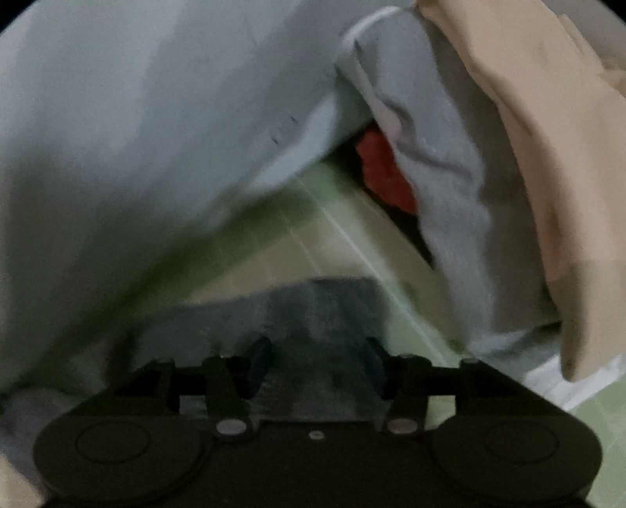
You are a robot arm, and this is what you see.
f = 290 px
What's the extra depth of the spot at (223, 156) beyond the beige cloth at (548, 156)? Answer: 0.130 m
How much distance separates the camera from the spot at (163, 143)? Answer: 0.175 m
depth of the spot at (515, 58) Answer: 0.089 m
